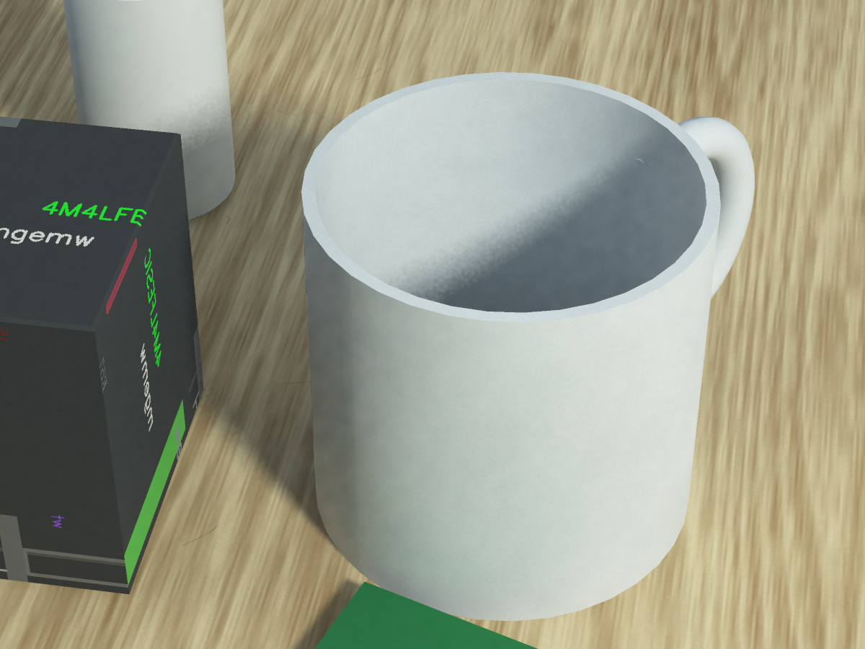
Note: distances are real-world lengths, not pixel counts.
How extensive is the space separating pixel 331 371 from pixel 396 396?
21mm

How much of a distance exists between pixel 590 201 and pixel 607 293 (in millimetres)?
26

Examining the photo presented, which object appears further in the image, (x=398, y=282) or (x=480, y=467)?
(x=398, y=282)

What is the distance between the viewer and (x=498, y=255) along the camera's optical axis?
52.9cm

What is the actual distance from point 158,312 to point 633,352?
115mm

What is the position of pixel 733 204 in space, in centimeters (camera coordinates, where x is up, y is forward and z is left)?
(2.9, 52.5, -7.3)

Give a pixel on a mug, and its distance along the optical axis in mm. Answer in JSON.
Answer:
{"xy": [512, 405], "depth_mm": 444}

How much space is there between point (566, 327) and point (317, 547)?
0.340 feet

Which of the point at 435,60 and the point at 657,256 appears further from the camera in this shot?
the point at 435,60

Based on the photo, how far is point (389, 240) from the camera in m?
0.514

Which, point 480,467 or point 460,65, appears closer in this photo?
point 480,467

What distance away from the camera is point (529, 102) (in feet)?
1.639

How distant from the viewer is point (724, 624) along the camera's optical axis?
48.5cm

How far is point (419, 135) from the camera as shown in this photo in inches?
19.68

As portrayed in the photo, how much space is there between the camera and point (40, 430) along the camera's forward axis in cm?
46.2

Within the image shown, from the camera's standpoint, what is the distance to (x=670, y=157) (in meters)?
0.484

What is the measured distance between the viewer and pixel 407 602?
1.585 feet

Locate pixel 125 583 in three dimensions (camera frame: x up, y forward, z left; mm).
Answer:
(-59, 489, 70)
